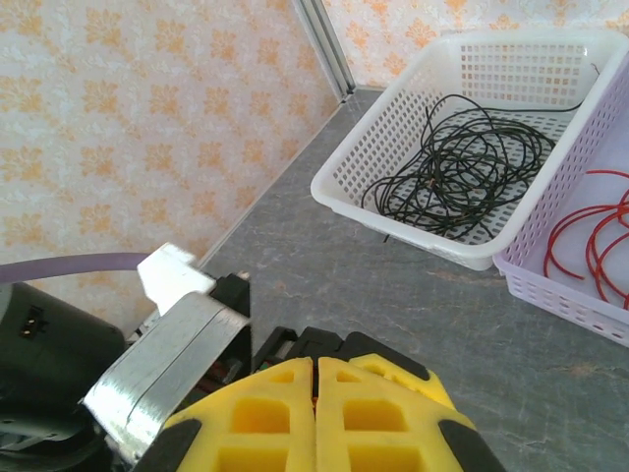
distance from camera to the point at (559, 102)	52.8 cm
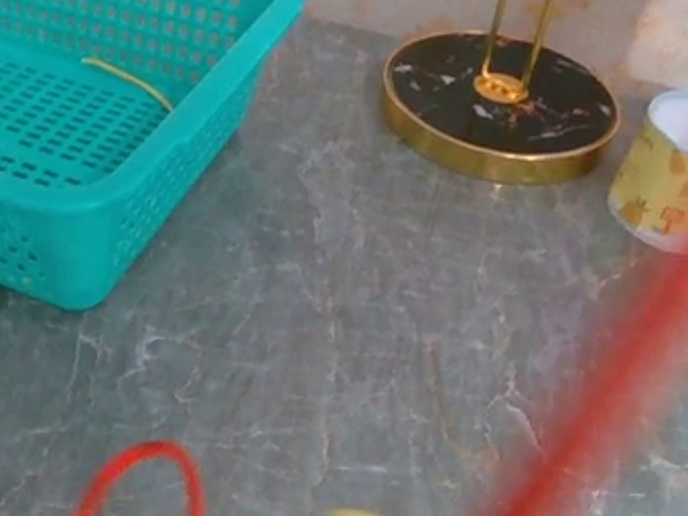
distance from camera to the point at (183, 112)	33.6 cm
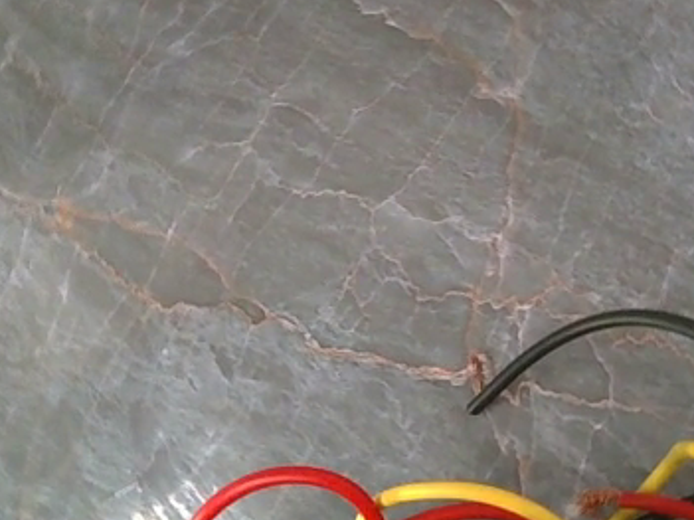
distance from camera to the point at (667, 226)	16.3 cm
